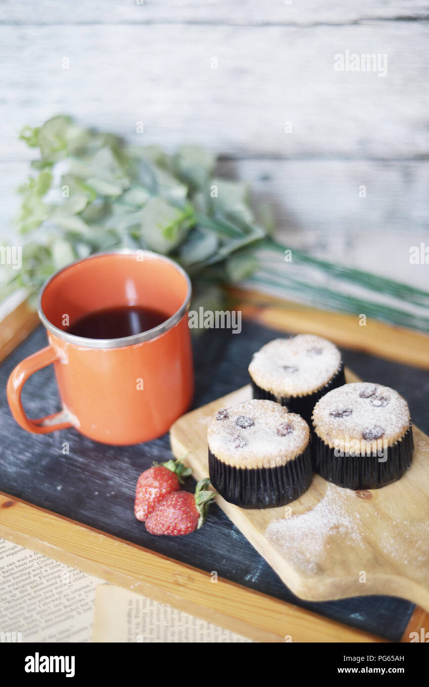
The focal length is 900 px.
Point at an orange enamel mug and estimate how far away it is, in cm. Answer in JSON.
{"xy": [113, 365], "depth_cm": 48.1}
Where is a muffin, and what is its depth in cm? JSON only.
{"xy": [259, 454], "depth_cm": 45.0}
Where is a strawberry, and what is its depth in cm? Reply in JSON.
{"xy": [181, 511], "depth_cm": 46.8}
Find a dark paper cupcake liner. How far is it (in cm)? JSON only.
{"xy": [262, 482], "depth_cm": 45.6}
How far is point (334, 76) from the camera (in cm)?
60.5
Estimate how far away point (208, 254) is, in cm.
59.7
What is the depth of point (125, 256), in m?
0.539
